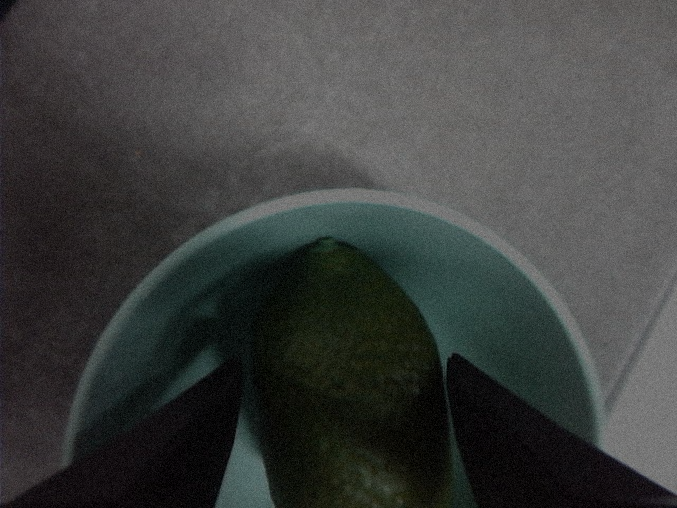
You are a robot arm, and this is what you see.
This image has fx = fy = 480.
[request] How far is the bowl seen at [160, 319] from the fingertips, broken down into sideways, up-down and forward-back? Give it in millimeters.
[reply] left: 44 mm, up: 18 mm, back: 7 mm
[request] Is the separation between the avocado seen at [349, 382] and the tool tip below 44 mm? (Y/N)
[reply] Y
